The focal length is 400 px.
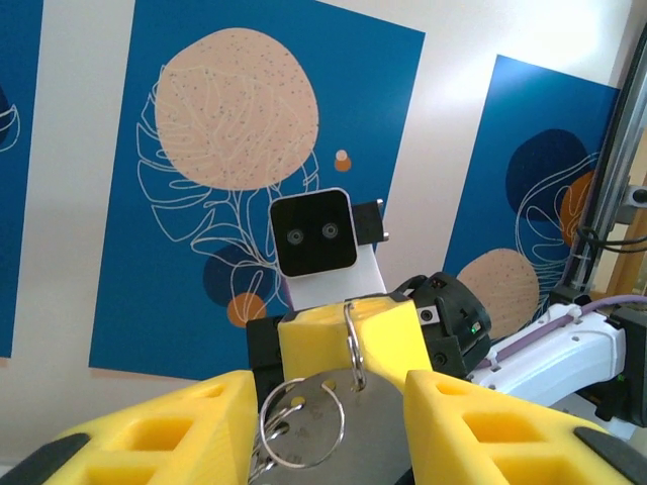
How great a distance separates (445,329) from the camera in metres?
0.20

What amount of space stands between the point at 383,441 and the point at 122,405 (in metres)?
0.67

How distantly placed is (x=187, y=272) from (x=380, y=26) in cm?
47.9

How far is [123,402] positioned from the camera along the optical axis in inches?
25.12

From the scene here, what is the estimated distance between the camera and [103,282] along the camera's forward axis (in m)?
0.60

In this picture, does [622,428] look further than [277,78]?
No

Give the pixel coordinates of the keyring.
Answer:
(321, 419)

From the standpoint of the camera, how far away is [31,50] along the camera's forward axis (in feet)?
1.75

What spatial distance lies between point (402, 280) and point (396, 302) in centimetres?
54.3

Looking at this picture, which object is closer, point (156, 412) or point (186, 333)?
point (156, 412)

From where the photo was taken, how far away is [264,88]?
58.9cm

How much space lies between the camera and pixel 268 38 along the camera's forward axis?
1.895 feet

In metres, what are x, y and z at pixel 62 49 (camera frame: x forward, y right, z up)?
(0.540, -0.360, 0.265)

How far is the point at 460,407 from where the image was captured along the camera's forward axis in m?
0.07

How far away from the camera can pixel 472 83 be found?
2.076 ft

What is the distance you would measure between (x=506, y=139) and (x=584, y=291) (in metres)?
0.30

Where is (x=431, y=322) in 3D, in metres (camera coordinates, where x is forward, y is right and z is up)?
(0.199, 0.054, -0.041)

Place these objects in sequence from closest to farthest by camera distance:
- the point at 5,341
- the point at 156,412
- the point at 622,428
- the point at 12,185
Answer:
the point at 156,412, the point at 622,428, the point at 12,185, the point at 5,341
